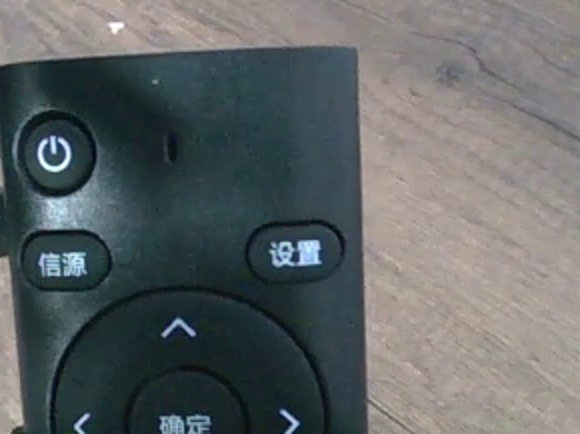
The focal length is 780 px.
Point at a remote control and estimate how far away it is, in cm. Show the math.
Pixel: (185, 183)
Opposite edges: (22, 377), (364, 366)
Span in pixels = √((364 - 22)² + (377 - 366)²) = 342 px
True span ≈ 3.7 cm
Distance from the camera = focal length × true span / span in pixels = 780 × 3.7 / 342 = 8.4 cm
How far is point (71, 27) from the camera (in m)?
0.431
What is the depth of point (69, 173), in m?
0.081
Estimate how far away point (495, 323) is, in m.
0.286
